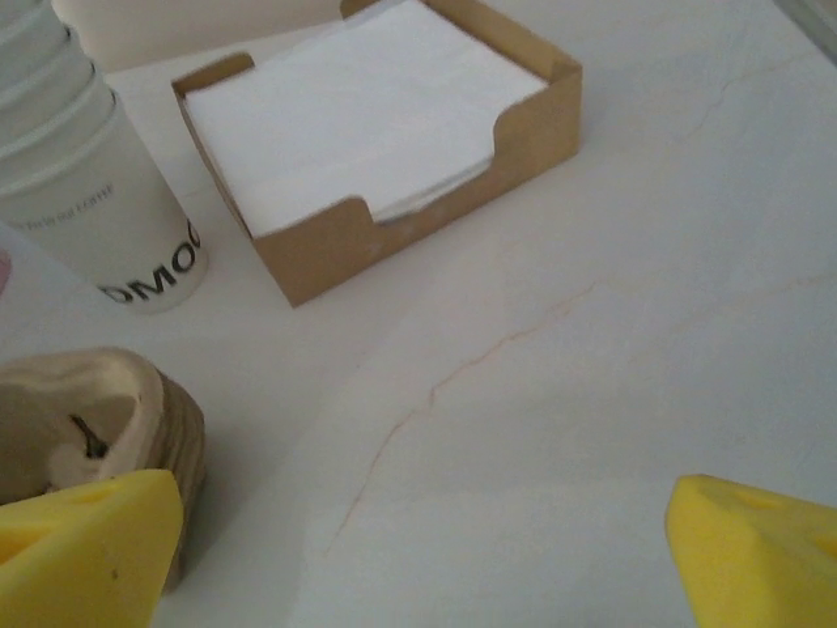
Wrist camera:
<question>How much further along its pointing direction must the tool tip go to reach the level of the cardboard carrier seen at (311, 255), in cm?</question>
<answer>19.0 centimeters in the pointing direction.</answer>
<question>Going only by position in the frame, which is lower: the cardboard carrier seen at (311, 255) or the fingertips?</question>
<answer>In the frame, the fingertips appear lower than the cardboard carrier seen at (311, 255).</answer>
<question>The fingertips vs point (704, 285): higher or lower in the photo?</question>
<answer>In the photo, the fingertips appear lower than point (704, 285).</answer>
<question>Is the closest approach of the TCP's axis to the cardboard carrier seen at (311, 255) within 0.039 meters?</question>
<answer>no</answer>
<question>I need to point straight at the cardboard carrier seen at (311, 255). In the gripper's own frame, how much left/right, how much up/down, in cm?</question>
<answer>Move 5.9 centimeters left and 2.3 centimeters down.</answer>
